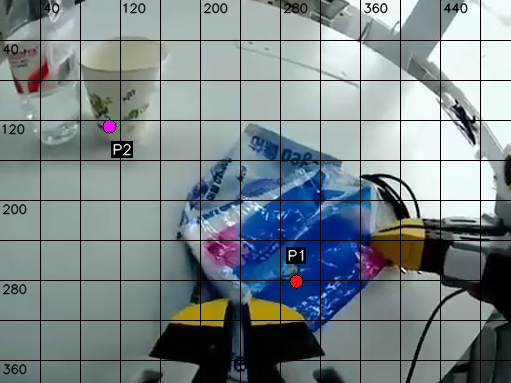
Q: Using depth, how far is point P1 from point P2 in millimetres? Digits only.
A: 185
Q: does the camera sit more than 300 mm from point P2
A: No.
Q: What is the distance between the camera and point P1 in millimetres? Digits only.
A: 142
